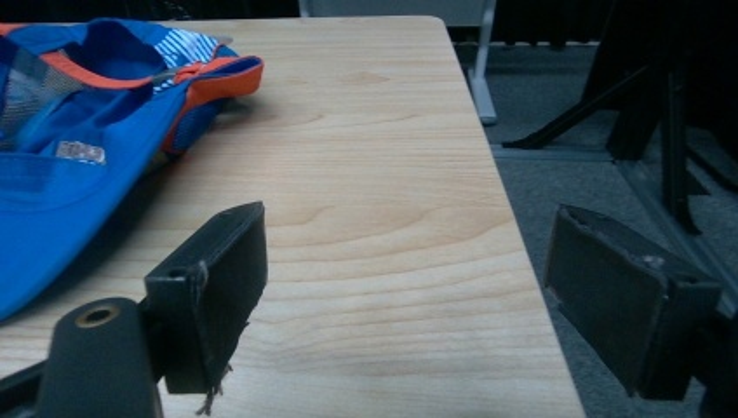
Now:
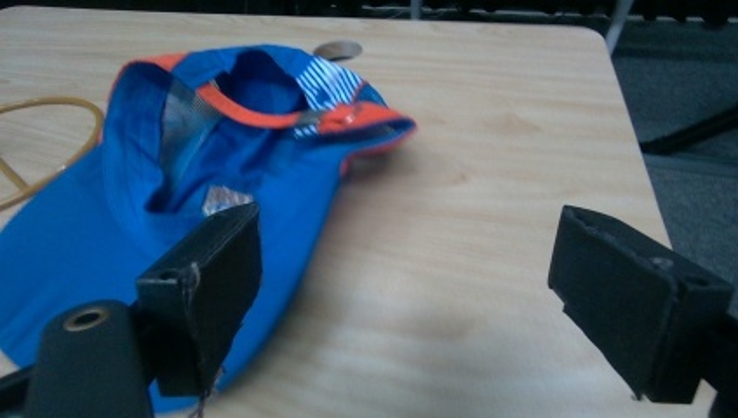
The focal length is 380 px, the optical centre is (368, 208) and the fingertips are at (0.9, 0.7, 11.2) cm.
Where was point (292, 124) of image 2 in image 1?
[149, 81]
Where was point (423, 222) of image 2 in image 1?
[282, 149]
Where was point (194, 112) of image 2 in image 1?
[45, 89]
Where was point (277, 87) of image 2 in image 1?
[141, 64]
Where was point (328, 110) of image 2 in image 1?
[184, 67]
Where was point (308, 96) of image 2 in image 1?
[168, 61]
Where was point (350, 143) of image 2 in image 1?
[201, 85]
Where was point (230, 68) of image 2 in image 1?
[82, 40]
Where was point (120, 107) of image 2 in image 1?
out of view
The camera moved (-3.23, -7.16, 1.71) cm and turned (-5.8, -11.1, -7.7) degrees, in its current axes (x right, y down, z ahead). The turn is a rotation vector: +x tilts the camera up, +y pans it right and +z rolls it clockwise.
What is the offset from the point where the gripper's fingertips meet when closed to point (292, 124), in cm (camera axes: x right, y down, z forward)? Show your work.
Same point in image 1: (149, 81)
Lens distortion: small
Without the rotation = (149, 81) rotated by (5.8, 11.1, 7.7) degrees = (251, 27)
Shift in y = 27 - 124 = -97 px
Pixels from centre = 27 - 208 = -181 px
Depth = (focal length · move down - pixels from centre · move ahead) / shift = (380 · (-7.16) - (-181) · 1.71) / (-97) = (-2720.8 - (-309.51)) / (-97) = -2411.29 / (-97) = 24.9 cm
Right of the camera = (x - centre x) · depth / focal length = (292 - 368) · 24.9 / 380 = -5.0 cm
Down from the camera = (y - centre y) · depth / focal length = (124 - 208) · 24.9 / 380 = -5.5 cm
From the fingertips = (right, down, depth) - fingertips = (-5.0, -5.5, 24.9) - (0.9, 0.7, 11.2) = (-5.9, -6.2, 13.7) cm
Between the fingers? no
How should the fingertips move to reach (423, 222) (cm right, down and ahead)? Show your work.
Same point in image 1: (282, 149)
Lens distortion: small
Without the rotation = (282, 149) rotated by (5.8, 11.1, 7.7) degrees = (367, 104)
Shift in y = 104 - 222 = -118 px
Pixels from centre = 104 - 208 = -104 px
Depth = (focal length · move down - pixels from centre · move ahead) / shift = (380 · (-7.16) - (-104) · 1.71) / (-118) = (-2720.8 - (-177.84)) / (-118) = -2542.96 / (-118) = 21.6 cm
Right of the camera = (x - centre x) · depth / focal length = (423 - 368) · 21.6 / 380 = 3.1 cm
Down from the camera = (y - centre y) · depth / focal length = (222 - 208) · 21.6 / 380 = 0.8 cm
From the fingertips = (right, down, depth) - fingertips = (3.1, 0.8, 21.6) - (0.9, 0.7, 11.2) = (2.2, 0.1, 10.4) cm
Between the fingers? no
